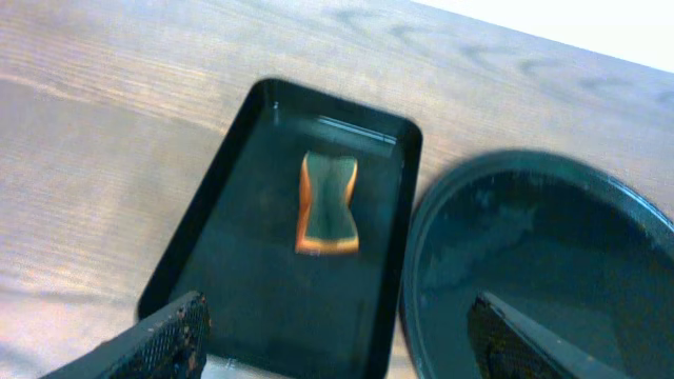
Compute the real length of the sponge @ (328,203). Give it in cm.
9.7 centimetres

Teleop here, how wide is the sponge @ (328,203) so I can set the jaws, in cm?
4.9 centimetres

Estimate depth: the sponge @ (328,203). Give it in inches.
12.4 inches

